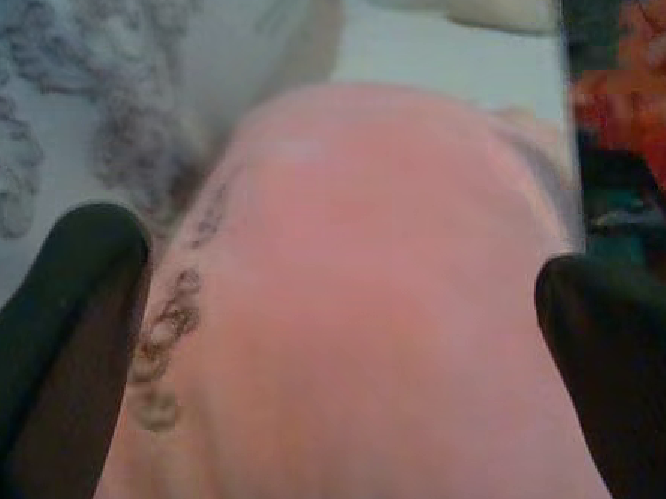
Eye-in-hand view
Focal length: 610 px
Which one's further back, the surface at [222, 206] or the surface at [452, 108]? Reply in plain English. The surface at [452, 108] is further.
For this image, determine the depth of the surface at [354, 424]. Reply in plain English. 19.9 centimeters, roughly.
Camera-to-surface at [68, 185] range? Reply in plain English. Approximately 24.1 centimeters.
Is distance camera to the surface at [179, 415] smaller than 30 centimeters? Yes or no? Yes.
